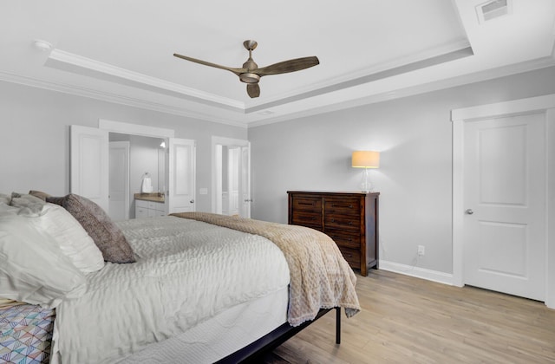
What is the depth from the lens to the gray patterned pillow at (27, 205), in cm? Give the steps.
Opposite edges: (9, 200), (44, 209)
Physical size across the line of sight: about 18.8 cm
Size in the image = sqrt((44 - 9)^2 + (209 - 200)^2) = 36 px
Focal length: about 280 px
Depth = focal length * physical size / size in the image = 280 * 18.8 / 36 = 146.2 cm
